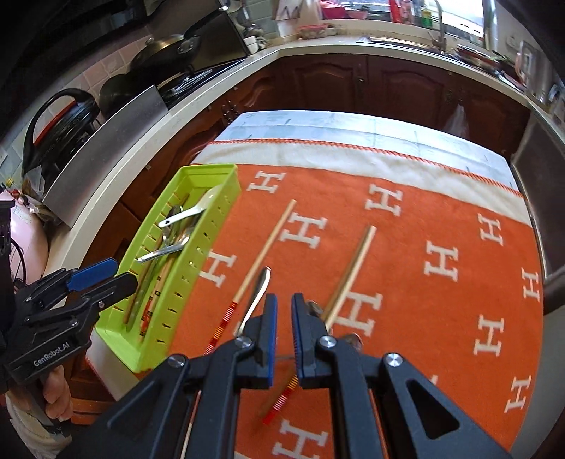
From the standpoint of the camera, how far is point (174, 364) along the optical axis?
0.061 metres

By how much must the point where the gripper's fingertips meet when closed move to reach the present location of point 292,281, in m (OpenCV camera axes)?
(0.009, 0.005, 0.101)

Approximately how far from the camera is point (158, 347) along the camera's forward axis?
19.6cm

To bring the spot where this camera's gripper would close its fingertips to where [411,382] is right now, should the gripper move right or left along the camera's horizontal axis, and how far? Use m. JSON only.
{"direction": "right", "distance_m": 0.044}

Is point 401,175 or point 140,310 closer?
point 140,310

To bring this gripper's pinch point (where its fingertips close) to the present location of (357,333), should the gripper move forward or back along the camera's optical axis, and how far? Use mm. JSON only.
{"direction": "forward", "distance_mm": 58}

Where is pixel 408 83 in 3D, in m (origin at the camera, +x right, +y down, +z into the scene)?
(0.474, -0.603, 0.544)

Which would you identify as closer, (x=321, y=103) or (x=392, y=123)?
(x=392, y=123)

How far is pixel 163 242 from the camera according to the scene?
0.985ft

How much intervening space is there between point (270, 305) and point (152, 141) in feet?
1.382

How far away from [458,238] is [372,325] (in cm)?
15.9

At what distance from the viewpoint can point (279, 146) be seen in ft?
1.179

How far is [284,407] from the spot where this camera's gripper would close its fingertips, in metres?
0.125

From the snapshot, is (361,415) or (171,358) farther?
(171,358)

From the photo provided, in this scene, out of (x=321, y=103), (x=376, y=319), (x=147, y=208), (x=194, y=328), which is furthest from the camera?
(x=321, y=103)

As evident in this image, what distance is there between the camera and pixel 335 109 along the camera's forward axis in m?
0.789

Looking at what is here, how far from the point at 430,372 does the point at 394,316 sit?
0.075m

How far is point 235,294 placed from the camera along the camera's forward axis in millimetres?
236

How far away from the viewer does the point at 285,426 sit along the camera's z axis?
0.151 meters

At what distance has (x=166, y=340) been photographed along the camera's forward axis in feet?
0.688

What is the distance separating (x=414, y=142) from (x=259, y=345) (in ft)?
1.337

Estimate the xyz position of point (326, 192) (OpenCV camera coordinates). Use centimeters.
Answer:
(5.8, -6.8, 28.2)

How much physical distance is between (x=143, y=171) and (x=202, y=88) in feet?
0.985

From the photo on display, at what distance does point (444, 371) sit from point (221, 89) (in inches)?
27.89

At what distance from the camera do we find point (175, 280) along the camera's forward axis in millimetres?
215

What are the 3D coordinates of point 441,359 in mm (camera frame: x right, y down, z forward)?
(158, 116, 148)

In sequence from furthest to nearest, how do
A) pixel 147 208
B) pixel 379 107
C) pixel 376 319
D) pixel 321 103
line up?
1. pixel 321 103
2. pixel 379 107
3. pixel 147 208
4. pixel 376 319
